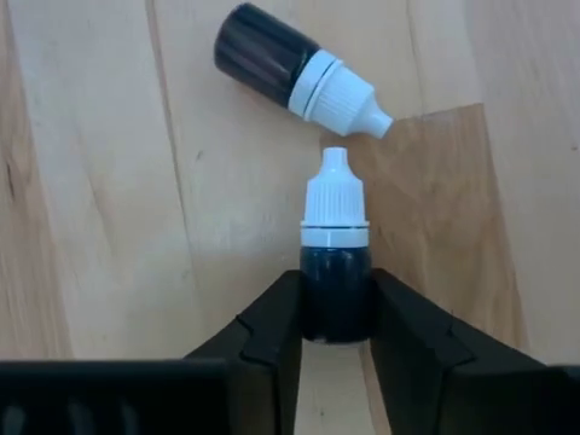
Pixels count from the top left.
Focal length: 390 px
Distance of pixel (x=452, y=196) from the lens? About 0.106 metres from the camera.
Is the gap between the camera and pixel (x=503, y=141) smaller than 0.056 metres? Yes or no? no
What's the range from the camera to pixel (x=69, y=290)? Depth: 0.121 metres.
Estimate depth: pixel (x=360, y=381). Close to 0.109 metres.
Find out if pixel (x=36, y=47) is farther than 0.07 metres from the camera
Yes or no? yes
